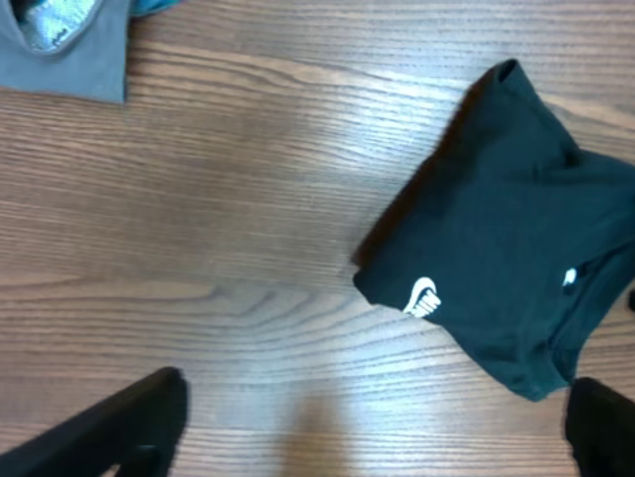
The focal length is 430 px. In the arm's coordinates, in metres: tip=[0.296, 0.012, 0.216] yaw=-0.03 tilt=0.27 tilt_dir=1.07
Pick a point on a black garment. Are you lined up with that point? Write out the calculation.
Black garment: pixel (539, 223)
Spot straight below the gripper: (339, 218)
Offset right in the picture ≈ 0.146 m
Offset up in the picture ≈ -0.002 m
Picture right, in the arm's axes = (cos(yaw), sin(yaw)) = (cos(-0.03), sin(-0.03)) = (1.000, -0.030)
Picture up, in the arm's axes = (-sin(yaw), cos(yaw)) = (0.030, 1.000)
Move = offset right × picture right + offset up × picture up = 0.146 × (1.000, -0.030) + (-0.002) × (0.030, 1.000) = (0.146, -0.006) m
Target = tip + move = (0.296, 0.012) + (0.146, -0.006) = (0.442, 0.006) m
Distance to move = √(0.146² + (-0.006)²) = 0.146 m
Lined up (within 0.02 m)? 0.146 ≥ 0.02, so no
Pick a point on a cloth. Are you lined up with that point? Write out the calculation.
Cloth: pixel (48, 45)
Spot straight below the gripper: (339, 218)
Offset right in the picture ≈ -0.142 m
Offset up in the picture ≈ 0.099 m
Picture right, in the arm's axes = (cos(yaw), sin(yaw)) = (cos(-0.03), sin(-0.03)) = (1.000, -0.030)
Picture up, in the arm's axes = (-sin(yaw), cos(yaw)) = (0.030, 1.000)
Move = offset right × picture right + offset up × picture up = -0.142 × (1.000, -0.030) + 0.099 × (0.030, 1.000) = (-0.139, 0.103) m
Target = tip + move = (0.296, 0.012) + (-0.139, 0.103) = (0.157, 0.115) m
Distance to move = √((-0.139)² + 0.103²) = 0.173 m
Lined up (within 0.02 m)? 0.173 ≥ 0.02, so no
